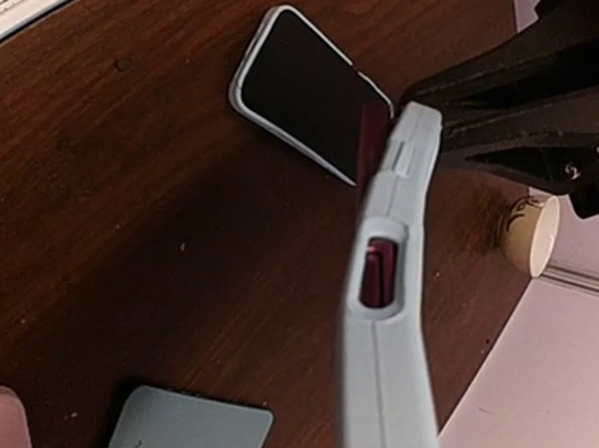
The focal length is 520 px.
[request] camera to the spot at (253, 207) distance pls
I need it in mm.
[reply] 343
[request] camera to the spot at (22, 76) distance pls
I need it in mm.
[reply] 214
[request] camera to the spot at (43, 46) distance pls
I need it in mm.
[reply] 218
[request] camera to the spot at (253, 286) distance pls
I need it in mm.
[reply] 359
